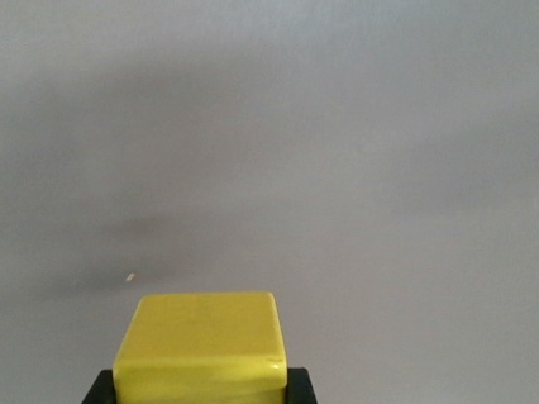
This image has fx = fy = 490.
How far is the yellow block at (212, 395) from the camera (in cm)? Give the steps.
Real span ≈ 4.7 cm
Edges: (116, 398), (284, 394)
Span in the image = sqrt((284 - 116)^2 + (398 - 394)^2) = 168 px
Depth = focal length * real span / span in the image = 490 * 4.7 / 168 = 13.7 cm
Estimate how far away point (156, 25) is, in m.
0.320
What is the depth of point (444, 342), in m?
0.406
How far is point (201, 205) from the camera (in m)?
0.363
